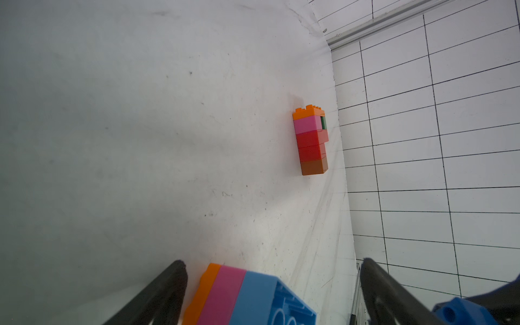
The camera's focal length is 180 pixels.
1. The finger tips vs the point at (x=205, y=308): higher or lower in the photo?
higher
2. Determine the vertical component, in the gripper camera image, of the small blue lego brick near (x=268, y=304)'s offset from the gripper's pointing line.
0.6 cm down
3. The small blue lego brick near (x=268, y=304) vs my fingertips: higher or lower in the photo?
lower
